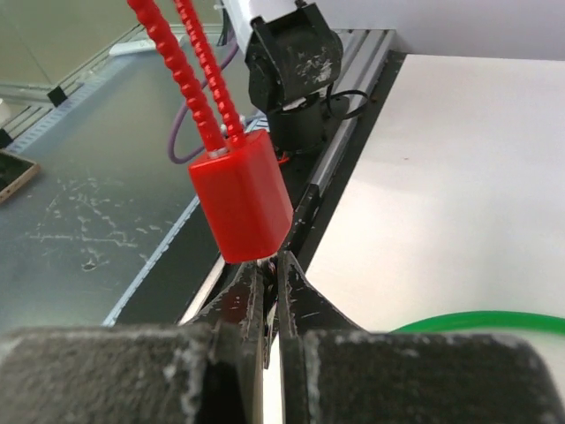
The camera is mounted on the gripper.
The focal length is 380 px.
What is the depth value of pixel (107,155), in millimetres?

approximately 517 mm

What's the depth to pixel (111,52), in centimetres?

approximately 74.8 cm

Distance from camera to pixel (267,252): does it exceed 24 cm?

nope

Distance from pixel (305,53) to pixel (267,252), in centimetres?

approximately 28.5 cm

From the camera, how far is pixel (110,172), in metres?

approximately 0.489 m

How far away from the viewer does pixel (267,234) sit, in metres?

approximately 0.100 m

